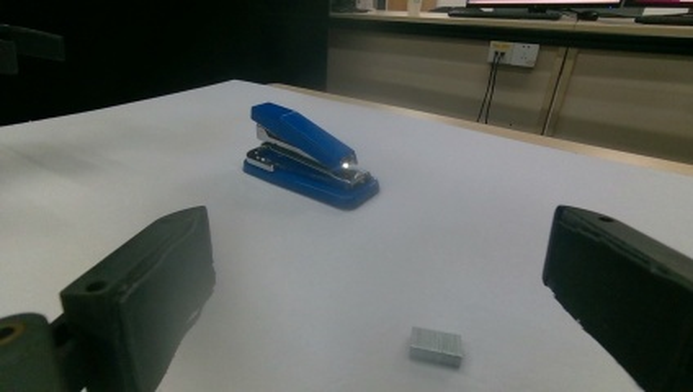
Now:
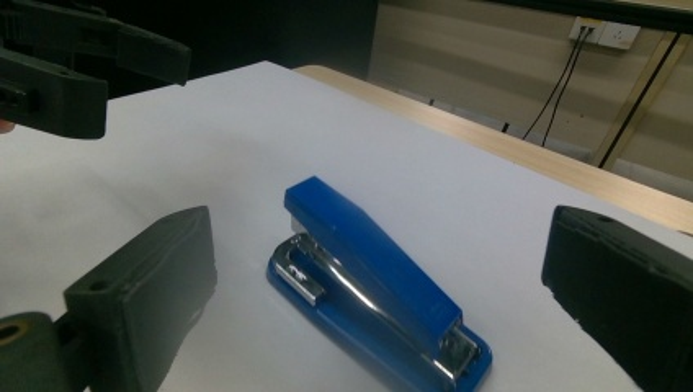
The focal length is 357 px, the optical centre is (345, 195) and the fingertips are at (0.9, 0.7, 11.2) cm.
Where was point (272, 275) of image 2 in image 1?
[245, 166]
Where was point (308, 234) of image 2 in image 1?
[268, 138]
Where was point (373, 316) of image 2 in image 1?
[307, 166]
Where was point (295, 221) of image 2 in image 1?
[258, 128]
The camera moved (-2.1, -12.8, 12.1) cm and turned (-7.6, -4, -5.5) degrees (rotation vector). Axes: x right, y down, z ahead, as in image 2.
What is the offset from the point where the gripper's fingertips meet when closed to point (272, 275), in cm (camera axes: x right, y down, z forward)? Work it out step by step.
In image 1: (245, 166)
Lens distortion: small
With the camera's turn undone = (245, 166) rotated by (7.6, 4, 5.5) degrees = (275, 110)
Parallax in y = 110 - 275 = -165 px
Pixels from centre = 110 - 195 = -85 px
Depth = (focal length * move down - pixels from centre * move ahead) / parallax = (357 * (-12.8) - (-85) * 12.1) / (-165) = (-4569.6 - (-1028.5)) / (-165) = -3541.1 / (-165) = 21.5 cm
Right of the camera = (x - centre x) * depth / focal length = (272 - 345) * 21.5 / 357 = -4.4 cm
Down from the camera = (y - centre y) * depth / focal length = (275 - 195) * 21.5 / 357 = 4.8 cm
From the fingertips = (right, down, depth) - fingertips = (-4.4, 4.8, 21.5) - (0.9, 0.7, 11.2) = (-5.3, 4.1, 10.3) cm
Would the fingertips close on that exact spot? no
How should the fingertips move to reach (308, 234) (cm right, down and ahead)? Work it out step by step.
In image 1: (268, 138)
Lens distortion: small
With the camera's turn undone = (268, 138) rotated by (7.6, 4, 5.5) degrees = (300, 83)
Parallax in y = 83 - 234 = -151 px
Pixels from centre = 83 - 195 = -112 px
Depth = (focal length * move down - pixels from centre * move ahead) / parallax = (357 * (-12.8) - (-112) * 12.1) / (-151) = (-4569.6 - (-1355.2)) / (-151) = -3214.4 / (-151) = 21.3 cm
Right of the camera = (x - centre x) * depth / focal length = (308 - 345) * 21.3 / 357 = -2.2 cm
Down from the camera = (y - centre y) * depth / focal length = (234 - 195) * 21.3 / 357 = 2.3 cm
From the fingertips = (right, down, depth) - fingertips = (-2.2, 2.3, 21.3) - (0.9, 0.7, 11.2) = (-3.1, 1.6, 10.1) cm
Would the fingertips close on that exact spot? no
